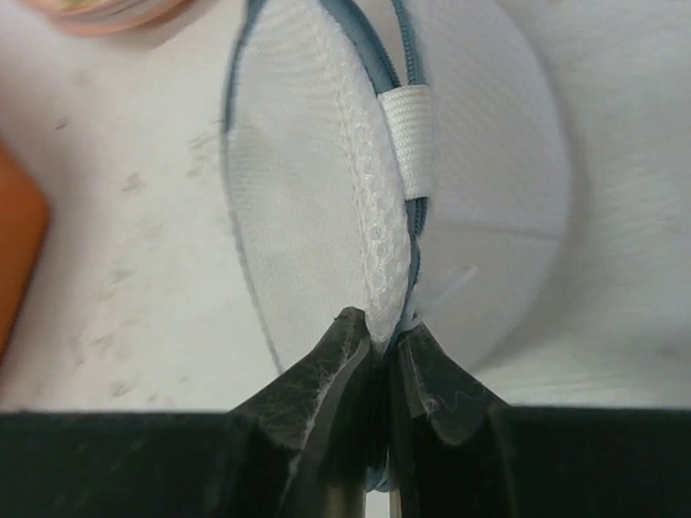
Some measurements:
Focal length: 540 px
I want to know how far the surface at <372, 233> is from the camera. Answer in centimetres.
12.3 centimetres

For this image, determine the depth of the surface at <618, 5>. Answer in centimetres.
18.9 centimetres

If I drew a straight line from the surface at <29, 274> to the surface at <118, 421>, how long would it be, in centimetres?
44.5 centimetres

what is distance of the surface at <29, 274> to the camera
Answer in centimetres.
42.0 centimetres

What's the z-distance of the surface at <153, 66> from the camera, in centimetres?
34.1 centimetres

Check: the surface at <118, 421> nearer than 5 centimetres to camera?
yes

